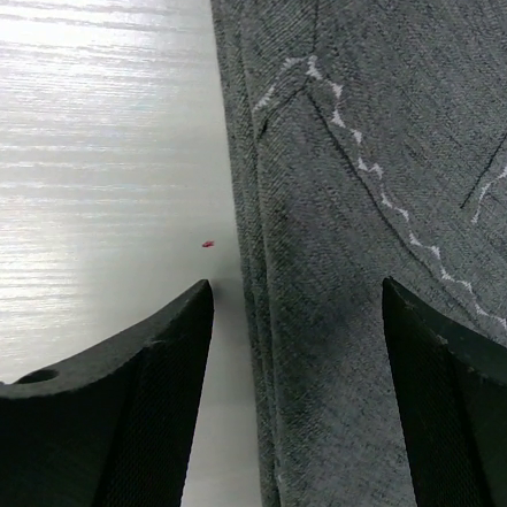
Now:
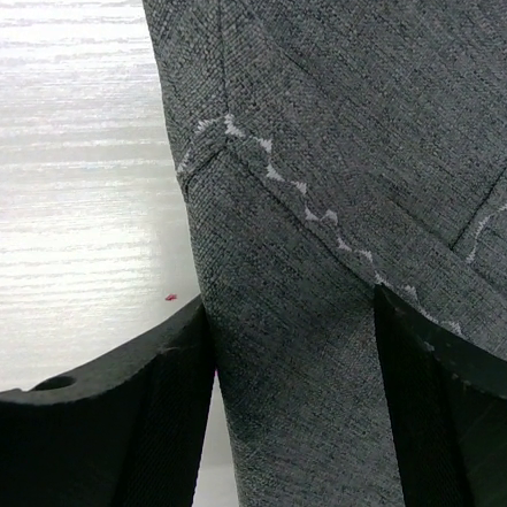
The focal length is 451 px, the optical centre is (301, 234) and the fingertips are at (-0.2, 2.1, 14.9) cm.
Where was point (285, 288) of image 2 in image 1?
[337, 235]
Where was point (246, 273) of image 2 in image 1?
[311, 211]
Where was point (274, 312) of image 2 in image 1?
[329, 255]
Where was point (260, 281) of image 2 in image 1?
[319, 222]
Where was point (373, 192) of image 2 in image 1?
[406, 157]
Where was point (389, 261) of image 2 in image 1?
[422, 221]
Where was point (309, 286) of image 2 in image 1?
[356, 237]
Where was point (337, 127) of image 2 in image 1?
[390, 85]
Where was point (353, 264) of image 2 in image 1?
[393, 221]
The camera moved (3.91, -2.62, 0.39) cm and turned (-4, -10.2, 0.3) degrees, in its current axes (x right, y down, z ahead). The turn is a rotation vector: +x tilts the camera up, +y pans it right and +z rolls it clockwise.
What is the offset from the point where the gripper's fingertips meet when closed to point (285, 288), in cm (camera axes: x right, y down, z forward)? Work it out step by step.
Same point in image 1: (337, 235)
Lens distortion: small
Corrected for the turn = (337, 235) rotated by (4, 10.2, -0.3) degrees = (420, 203)
Disparity in x = 420 − 285 = 135 px
Pixels from centre = 420 − 301 = 119 px
Depth = (focal length × move right − pixels from centre × move ahead) / disparity = (451 × 3.91 − 119 × 0.39) / 135 = (1763.41 − 46.41) / 135 = 1717 / 135 = 12.7 cm
Right of the camera = (x − centre x) × depth / focal length = (285 − 301) × 12.7 / 451 = -0.5 cm
Down from the camera = (y − centre y) × depth / focal length = (288 − 234) × 12.7 / 451 = 1.5 cm
Offset = (right, down, depth) − fingertips = (-0.5, 1.5, 12.7) − (-0.2, 2.1, 14.9) = (-0.3, -0.6, -2.2) cm
Between the fingers? no
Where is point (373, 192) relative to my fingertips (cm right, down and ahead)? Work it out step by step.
Same point in image 1: (406, 157)
Lens distortion: small
Corrected for the turn = (406, 157) rotated by (4, 10.2, -0.3) degrees = (497, 117)
Disparity in x = 497 − 373 = 124 px
Pixels from centre = 497 − 301 = 196 px
Depth = (focal length × move right − pixels from centre × move ahead) / disparity = (451 × 3.91 − 196 × 0.39) / 124 = (1763.41 − 76.44) / 124 = 1686.97 / 124 = 13.6 cm
Right of the camera = (x − centre x) × depth / focal length = (373 − 301) × 13.6 / 451 = 2.2 cm
Down from the camera = (y − centre y) × depth / focal length = (192 − 234) × 13.6 / 451 = -1.3 cm
Offset = (right, down, depth) − fingertips = (2.2, -1.3, 13.6) − (-0.2, 2.1, 14.9) = (2.4, -3.4, -1.3) cm
Between the fingers? no
